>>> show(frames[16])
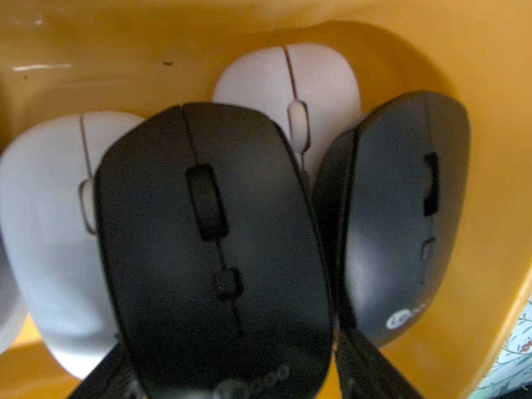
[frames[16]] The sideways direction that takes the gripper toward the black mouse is right.
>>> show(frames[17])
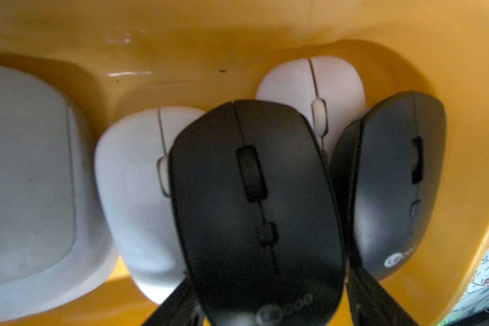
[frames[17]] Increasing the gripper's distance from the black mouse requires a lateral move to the left.
